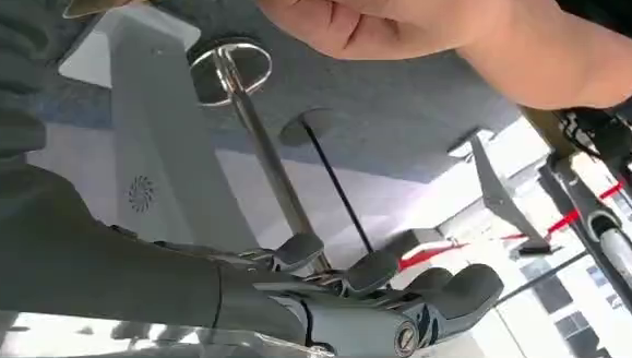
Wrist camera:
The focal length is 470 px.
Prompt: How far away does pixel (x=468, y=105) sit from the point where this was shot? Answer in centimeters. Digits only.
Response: 284.2

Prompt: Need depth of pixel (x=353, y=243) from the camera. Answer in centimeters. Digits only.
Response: 424.4

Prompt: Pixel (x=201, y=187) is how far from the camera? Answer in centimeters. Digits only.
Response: 115.9

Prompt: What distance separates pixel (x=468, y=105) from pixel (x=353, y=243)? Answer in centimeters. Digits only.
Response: 184.6

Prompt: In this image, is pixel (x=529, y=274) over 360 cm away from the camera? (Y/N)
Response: Y

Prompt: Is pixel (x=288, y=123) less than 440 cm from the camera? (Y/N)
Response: Y

